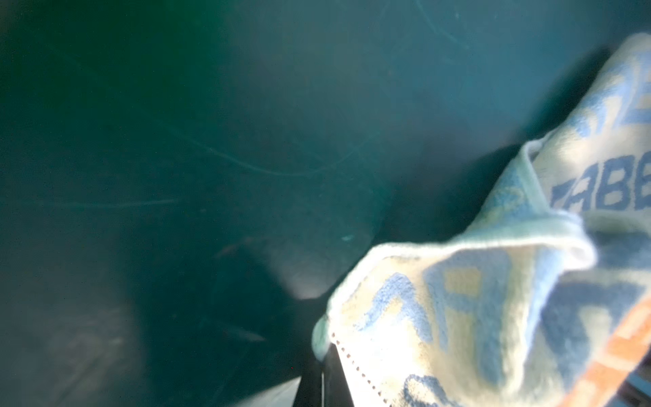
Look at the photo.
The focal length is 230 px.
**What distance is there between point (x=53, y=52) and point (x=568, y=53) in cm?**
roughly 22.3cm

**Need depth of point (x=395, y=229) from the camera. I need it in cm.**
roughly 10.0cm

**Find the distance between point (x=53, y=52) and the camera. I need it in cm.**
roughly 4.8cm

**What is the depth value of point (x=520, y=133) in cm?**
roughly 12.7cm

